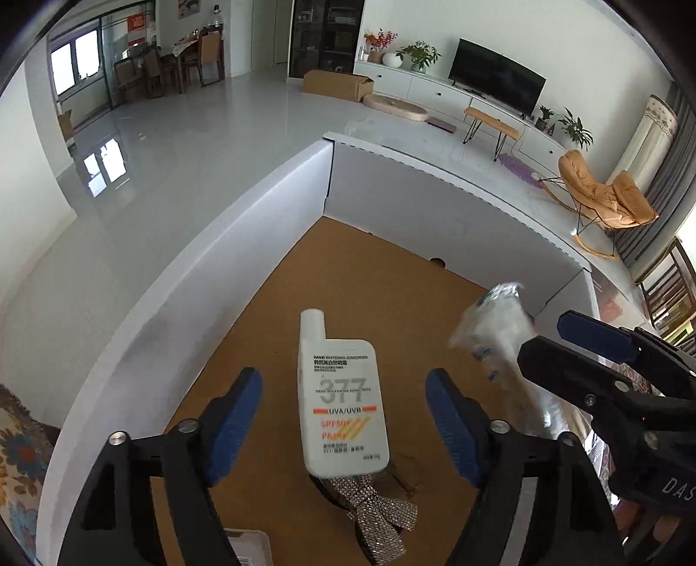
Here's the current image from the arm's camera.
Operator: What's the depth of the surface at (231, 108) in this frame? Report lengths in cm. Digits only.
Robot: 186
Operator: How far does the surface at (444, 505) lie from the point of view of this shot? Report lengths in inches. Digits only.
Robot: 6
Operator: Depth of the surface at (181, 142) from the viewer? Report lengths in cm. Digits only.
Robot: 148
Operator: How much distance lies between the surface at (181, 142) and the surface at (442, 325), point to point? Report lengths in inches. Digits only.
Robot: 85
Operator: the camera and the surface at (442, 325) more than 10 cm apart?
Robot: yes
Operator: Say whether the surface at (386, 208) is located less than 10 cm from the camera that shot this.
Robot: no
